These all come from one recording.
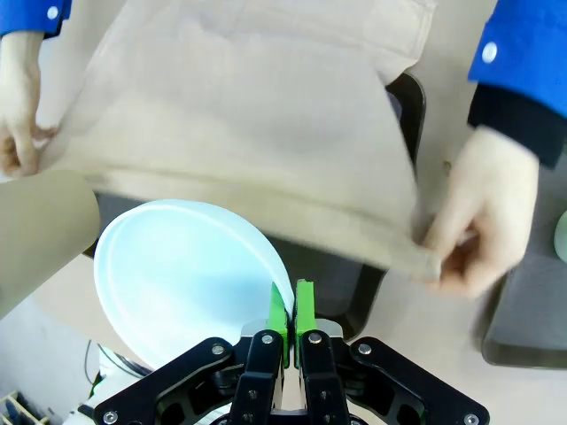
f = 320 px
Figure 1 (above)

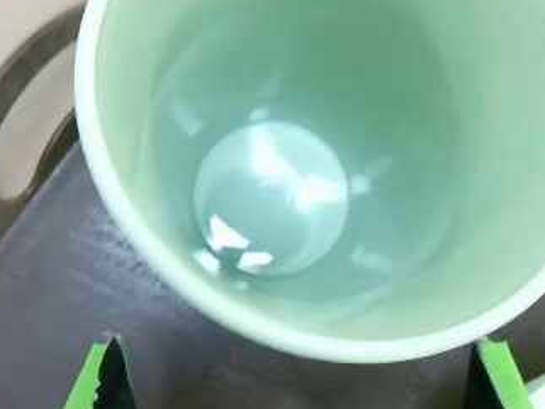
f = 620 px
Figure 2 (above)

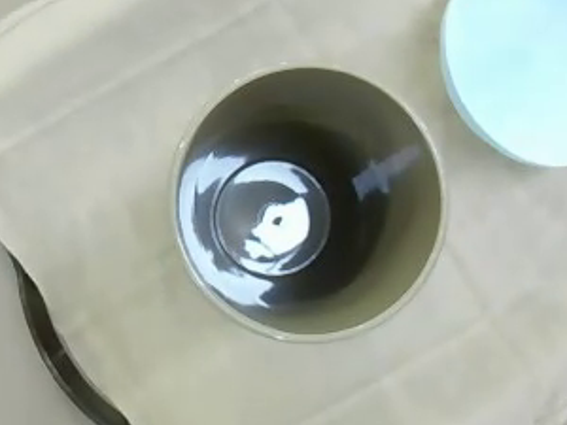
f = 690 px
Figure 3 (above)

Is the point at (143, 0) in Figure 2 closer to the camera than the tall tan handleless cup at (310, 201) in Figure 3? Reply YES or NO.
YES
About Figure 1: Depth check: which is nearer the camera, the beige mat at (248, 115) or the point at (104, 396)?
beige mat at (248, 115)
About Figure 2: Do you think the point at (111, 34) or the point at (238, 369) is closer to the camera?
point at (111, 34)
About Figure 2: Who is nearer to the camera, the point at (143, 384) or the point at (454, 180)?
point at (454, 180)
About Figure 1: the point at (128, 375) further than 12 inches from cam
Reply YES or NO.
YES
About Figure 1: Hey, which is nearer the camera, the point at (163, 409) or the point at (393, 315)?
point at (163, 409)
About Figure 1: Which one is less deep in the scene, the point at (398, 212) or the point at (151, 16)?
point at (398, 212)
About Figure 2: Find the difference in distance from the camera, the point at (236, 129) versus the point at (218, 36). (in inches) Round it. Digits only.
3
